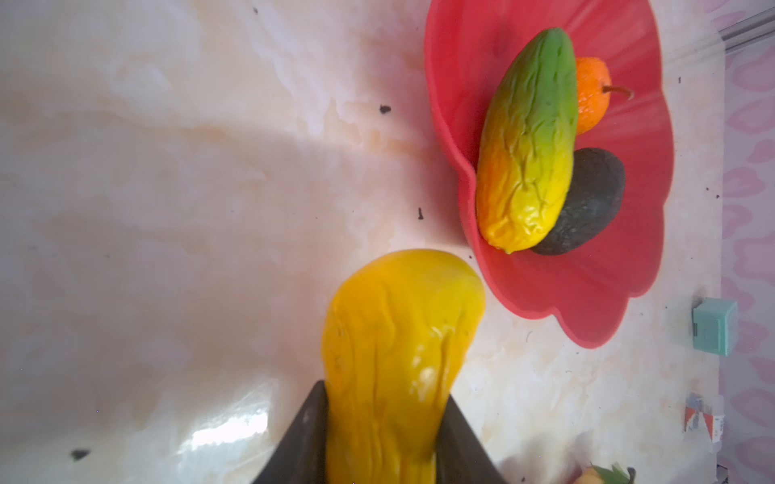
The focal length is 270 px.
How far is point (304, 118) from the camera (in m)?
0.133
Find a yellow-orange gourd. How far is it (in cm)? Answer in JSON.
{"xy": [398, 335], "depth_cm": 7.4}
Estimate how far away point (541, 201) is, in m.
0.144
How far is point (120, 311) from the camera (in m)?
0.101
